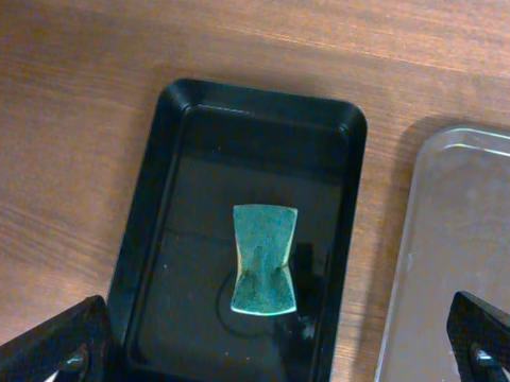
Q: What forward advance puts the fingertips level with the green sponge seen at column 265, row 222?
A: ~7.2 in
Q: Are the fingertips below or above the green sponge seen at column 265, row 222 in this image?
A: below
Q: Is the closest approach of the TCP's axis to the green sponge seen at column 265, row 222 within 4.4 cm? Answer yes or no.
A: no
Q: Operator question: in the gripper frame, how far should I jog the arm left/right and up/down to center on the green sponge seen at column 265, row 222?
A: 0.5 in left / 3.2 in down
